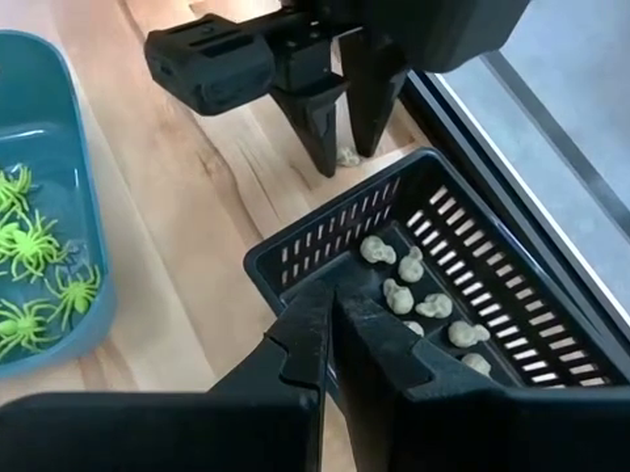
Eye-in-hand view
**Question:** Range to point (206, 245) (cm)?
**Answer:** 23.0

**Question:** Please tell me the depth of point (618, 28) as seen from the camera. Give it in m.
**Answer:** 1.761

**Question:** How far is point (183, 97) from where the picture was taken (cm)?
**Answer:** 15.5

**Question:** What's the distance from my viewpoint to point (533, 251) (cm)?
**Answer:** 24.5

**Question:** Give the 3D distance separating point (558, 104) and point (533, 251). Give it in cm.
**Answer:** 156.0

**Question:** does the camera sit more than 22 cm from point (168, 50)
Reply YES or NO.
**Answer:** NO

